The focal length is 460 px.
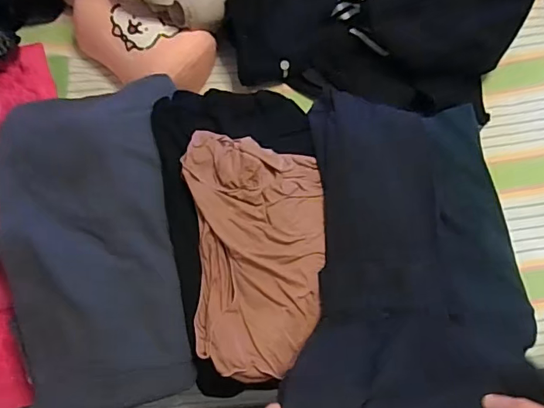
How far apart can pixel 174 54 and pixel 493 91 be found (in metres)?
0.602

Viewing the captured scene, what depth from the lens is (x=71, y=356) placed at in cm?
60.8

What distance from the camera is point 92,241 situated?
2.149ft

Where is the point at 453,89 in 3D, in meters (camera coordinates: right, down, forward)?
(0.345, -0.214, 0.899)

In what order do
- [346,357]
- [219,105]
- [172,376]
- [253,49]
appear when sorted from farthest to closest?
1. [253,49]
2. [219,105]
3. [172,376]
4. [346,357]

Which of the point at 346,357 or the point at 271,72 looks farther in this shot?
the point at 271,72

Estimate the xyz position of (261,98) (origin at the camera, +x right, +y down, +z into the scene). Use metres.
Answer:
(-0.017, -0.163, 0.744)

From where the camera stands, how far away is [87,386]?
1.976 feet

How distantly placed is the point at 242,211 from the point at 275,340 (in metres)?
0.187

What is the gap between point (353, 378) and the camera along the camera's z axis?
1.817 ft

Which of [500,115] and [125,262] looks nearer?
[125,262]

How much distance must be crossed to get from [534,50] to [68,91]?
2.996 feet

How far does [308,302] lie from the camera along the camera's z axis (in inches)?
24.87

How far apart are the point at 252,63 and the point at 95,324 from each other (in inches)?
21.04

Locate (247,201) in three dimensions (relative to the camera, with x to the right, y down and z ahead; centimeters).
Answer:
(-3.5, -0.1, 65.2)

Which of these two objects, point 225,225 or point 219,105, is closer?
point 225,225

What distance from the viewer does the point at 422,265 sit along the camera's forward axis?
0.620 metres

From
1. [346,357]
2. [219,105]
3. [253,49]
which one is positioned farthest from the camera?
[253,49]

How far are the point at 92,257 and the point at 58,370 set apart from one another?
15.9 cm

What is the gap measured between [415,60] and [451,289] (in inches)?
18.76

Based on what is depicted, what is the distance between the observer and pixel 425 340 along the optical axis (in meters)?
0.579

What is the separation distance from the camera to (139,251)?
0.661 meters

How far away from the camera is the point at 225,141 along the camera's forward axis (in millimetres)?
681
